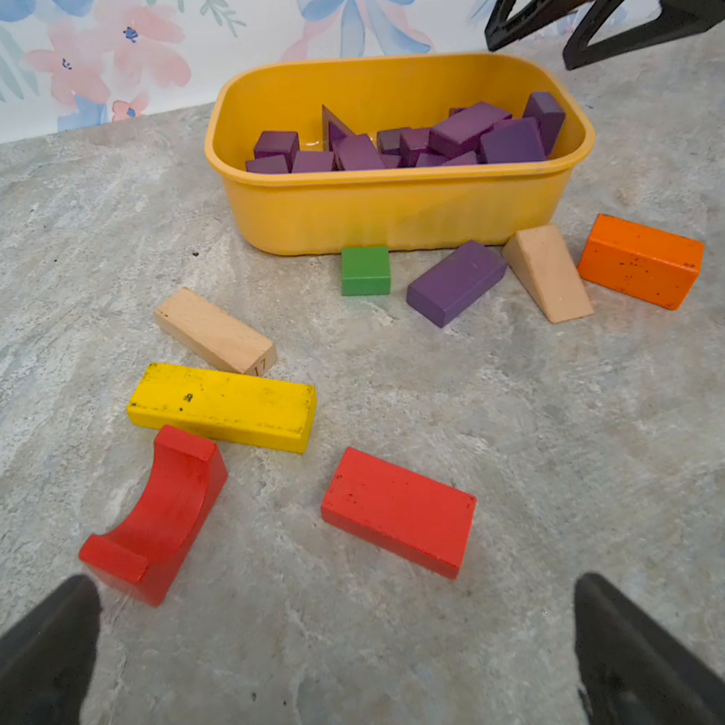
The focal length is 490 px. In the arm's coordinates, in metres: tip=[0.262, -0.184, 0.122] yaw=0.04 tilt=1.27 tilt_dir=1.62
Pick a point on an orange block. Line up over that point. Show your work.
Orange block: at (643, 261)
Going straight down, the gripper lands at: (350, 709)
Gap right in the picture ≈ 0.173 m
Gap up in the picture ≈ 0.187 m
Picture right, in the arm's axes = (cos(yaw), sin(yaw)) = (cos(0.04), sin(0.04)) = (0.999, 0.040)
Picture up, in the arm's axes = (-sin(yaw), cos(yaw)) = (-0.040, 0.999)
Move = gap right × picture right + gap up × picture up = 0.173 × (0.999, 0.040) + 0.187 × (-0.040, 0.999) = (0.165, 0.194) m
Target = tip + move = (0.262, -0.184) + (0.165, 0.194) = (0.427, 0.010) m
Length of the move = √(0.165² + 0.194²) = 0.255 m
Lined up before moving (within 0.02 m)? 0.255 ≥ 0.02, so no
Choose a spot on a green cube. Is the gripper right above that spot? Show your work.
Green cube: at (365, 261)
Going straight down, the gripper lands at: (350, 709)
Gap right in the picture ≈ 0.014 m
Gap up in the picture ≈ 0.209 m
Picture right, in the arm's axes = (cos(yaw), sin(yaw)) = (cos(0.04), sin(0.04)) = (0.999, 0.040)
Picture up, in the arm's axes = (-sin(yaw), cos(yaw)) = (-0.040, 0.999)
Move = gap right × picture right + gap up × picture up = 0.014 × (0.999, 0.040) + 0.209 × (-0.040, 0.999) = (0.006, 0.209) m
Target = tip + move = (0.262, -0.184) + (0.006, 0.209) = (0.268, 0.025) m
Length of the move = √(0.006² + 0.209²) = 0.209 m
Lined up (within 0.02 m)? 0.209 ≥ 0.02, so no
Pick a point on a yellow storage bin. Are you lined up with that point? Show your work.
Yellow storage bin: at (404, 209)
Going straight down, the gripper lands at: (350, 709)
Gap right in the picture ≈ 0.039 m
Gap up in the picture ≈ 0.223 m
Picture right, in the arm's axes = (cos(yaw), sin(yaw)) = (cos(0.04), sin(0.04)) = (0.999, 0.040)
Picture up, in the arm's axes = (-sin(yaw), cos(yaw)) = (-0.040, 0.999)
Move = gap right × picture right + gap up × picture up = 0.039 × (0.999, 0.040) + 0.223 × (-0.040, 0.999) = (0.030, 0.224) m
Target = tip + move = (0.262, -0.184) + (0.030, 0.224) = (0.292, 0.040) m
Length of the move = √(0.030² + 0.224²) = 0.226 m
Lined up (within 0.02 m)? 0.226 ≥ 0.02, so no
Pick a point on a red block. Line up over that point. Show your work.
Red block: at (394, 508)
Going straight down, the gripper lands at: (350, 709)
Gap right in the picture ≈ 0.019 m
Gap up in the picture ≈ 0.060 m
Picture right, in the arm's axes = (cos(yaw), sin(yaw)) = (cos(0.04), sin(0.04)) = (0.999, 0.040)
Picture up, in the arm's axes = (-sin(yaw), cos(yaw)) = (-0.040, 0.999)
Move = gap right × picture right + gap up × picture up = 0.019 × (0.999, 0.040) + 0.060 × (-0.040, 0.999) = (0.017, 0.061) m
Target = tip + move = (0.262, -0.184) + (0.017, 0.061) = (0.279, -0.123) m
Length of the move = √(0.017² + 0.061²) = 0.063 m
Lined up before moving (within 0.02 m)? 0.063 ≥ 0.02, so no
